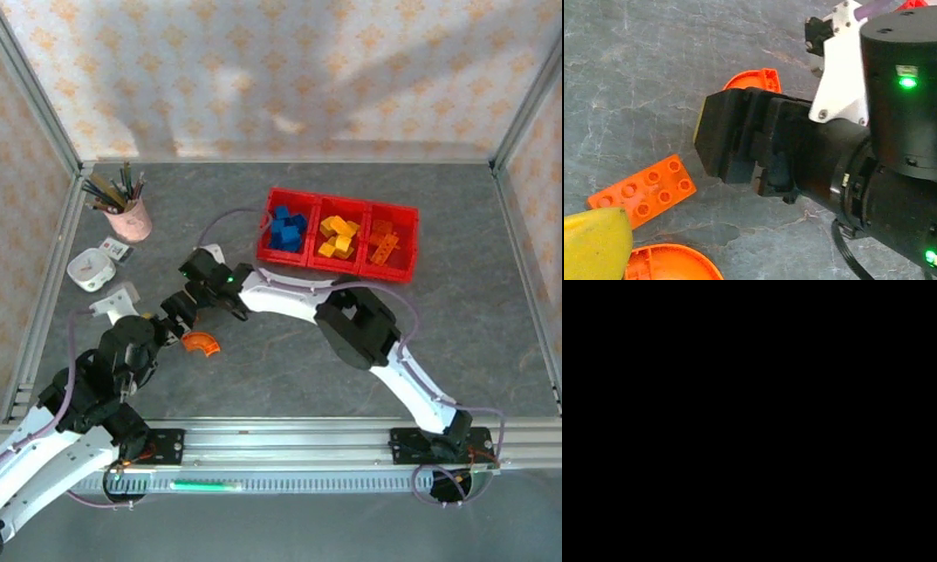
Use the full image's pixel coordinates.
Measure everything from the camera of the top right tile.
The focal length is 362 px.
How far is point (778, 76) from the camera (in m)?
0.372
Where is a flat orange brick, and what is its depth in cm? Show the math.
Pixel: (644, 191)
Edges: (631, 175), (652, 218)
Size in the image = √((652 − 631)² + (218 − 175)²) = 48 px
Real size ≈ 3.2 cm
Depth = focal length × real size ÷ size in the image = 362 × 3.2 ÷ 48 = 24.1 cm
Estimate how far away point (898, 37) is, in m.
0.134
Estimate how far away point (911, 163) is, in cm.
14.5
